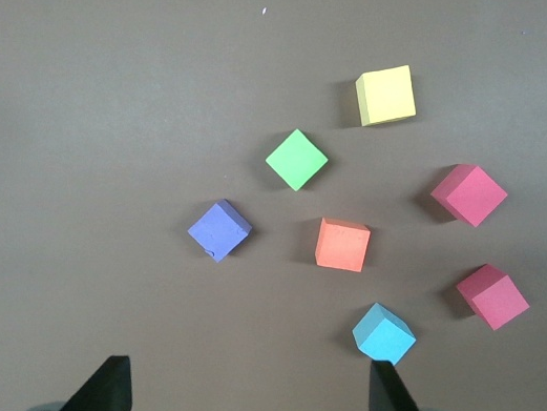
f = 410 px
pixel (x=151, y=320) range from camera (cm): 64.7
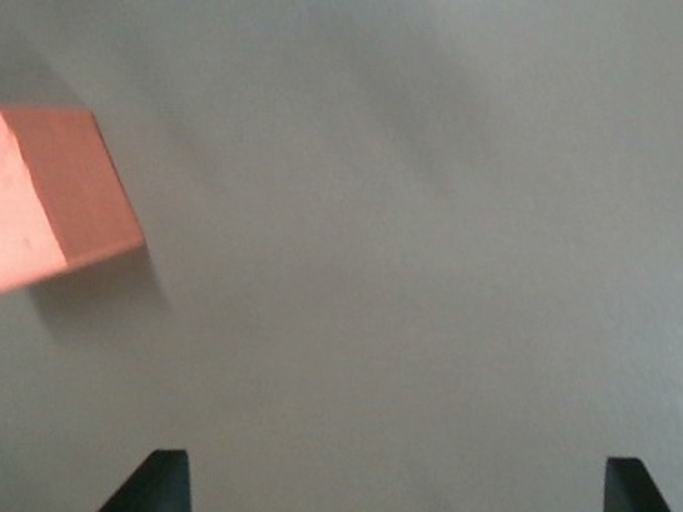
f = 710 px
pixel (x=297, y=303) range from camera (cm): 32.3
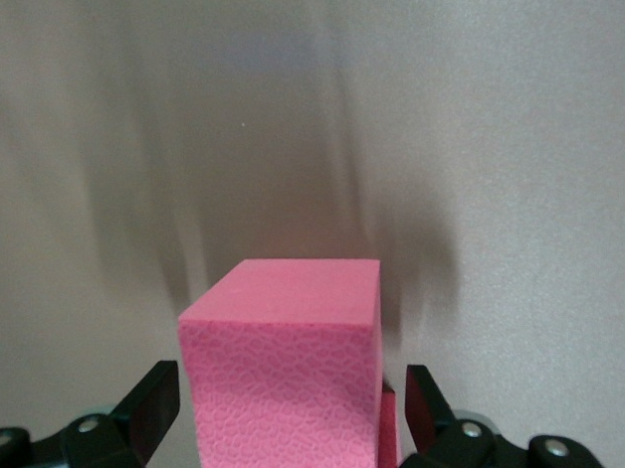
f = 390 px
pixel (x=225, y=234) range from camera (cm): 17.4
